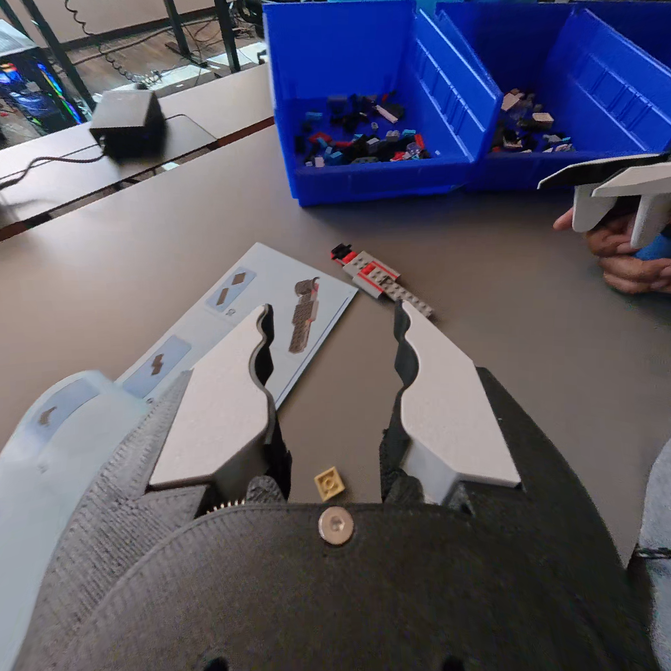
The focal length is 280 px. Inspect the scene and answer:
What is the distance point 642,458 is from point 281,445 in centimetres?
27.7

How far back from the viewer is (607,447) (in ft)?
0.720

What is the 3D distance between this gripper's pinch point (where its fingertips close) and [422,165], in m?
0.237

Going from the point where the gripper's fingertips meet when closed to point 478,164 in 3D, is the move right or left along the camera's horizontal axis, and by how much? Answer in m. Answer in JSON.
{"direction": "right", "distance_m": 0.156}

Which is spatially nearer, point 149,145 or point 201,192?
point 201,192

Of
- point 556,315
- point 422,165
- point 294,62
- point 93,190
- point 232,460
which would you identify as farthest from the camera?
point 294,62

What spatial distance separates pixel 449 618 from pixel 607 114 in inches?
22.25

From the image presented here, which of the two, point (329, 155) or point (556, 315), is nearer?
point (556, 315)

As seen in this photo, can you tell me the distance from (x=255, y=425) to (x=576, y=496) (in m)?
0.073

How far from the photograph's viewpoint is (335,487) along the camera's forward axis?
0.199 meters

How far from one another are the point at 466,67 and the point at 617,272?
0.264 metres

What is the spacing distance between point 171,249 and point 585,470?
42.1 centimetres

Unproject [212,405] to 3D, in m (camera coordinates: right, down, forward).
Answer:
(-0.034, 0.019, 0.079)

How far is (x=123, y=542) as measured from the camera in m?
0.052

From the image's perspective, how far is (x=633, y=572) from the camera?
7.22 inches

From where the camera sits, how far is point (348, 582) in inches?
1.72

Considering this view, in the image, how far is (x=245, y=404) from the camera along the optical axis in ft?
0.260

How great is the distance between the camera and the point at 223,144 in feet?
1.353

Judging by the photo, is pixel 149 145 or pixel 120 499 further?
pixel 149 145

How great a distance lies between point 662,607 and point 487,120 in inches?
15.27

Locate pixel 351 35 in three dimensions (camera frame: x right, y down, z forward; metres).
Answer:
(0.023, -0.433, 0.406)

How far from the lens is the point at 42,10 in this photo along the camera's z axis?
7.311 feet

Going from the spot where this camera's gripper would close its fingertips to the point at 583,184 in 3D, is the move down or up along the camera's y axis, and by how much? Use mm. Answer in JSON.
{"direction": "up", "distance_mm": 113}

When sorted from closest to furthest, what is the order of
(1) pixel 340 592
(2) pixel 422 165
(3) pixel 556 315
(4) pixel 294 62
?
(1) pixel 340 592, (3) pixel 556 315, (2) pixel 422 165, (4) pixel 294 62

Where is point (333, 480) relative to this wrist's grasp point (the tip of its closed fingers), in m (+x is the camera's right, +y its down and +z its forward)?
(-0.002, 0.119, 0.048)

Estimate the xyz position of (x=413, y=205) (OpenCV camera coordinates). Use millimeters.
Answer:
(97, -161, 348)

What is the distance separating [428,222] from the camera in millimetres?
335
